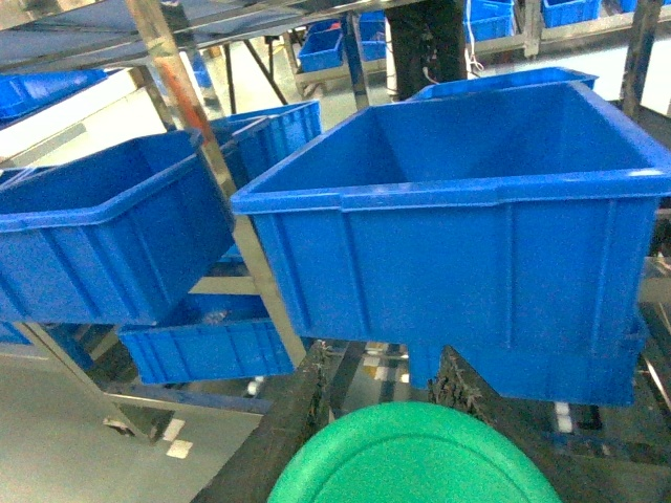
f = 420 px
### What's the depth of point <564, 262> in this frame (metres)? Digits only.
0.324

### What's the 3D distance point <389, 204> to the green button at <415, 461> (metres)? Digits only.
0.275

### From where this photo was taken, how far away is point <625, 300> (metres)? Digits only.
0.327

